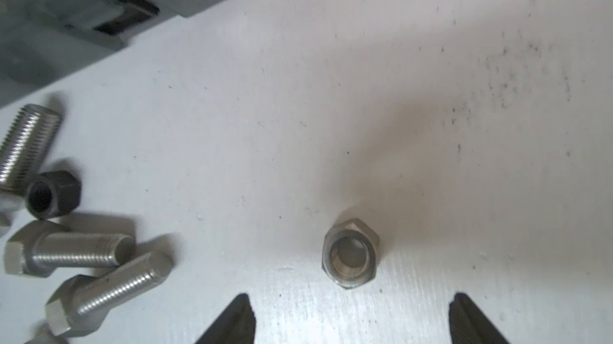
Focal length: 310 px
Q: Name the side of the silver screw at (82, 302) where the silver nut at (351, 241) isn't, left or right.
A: left
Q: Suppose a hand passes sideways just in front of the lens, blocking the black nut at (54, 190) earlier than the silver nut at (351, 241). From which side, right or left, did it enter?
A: left
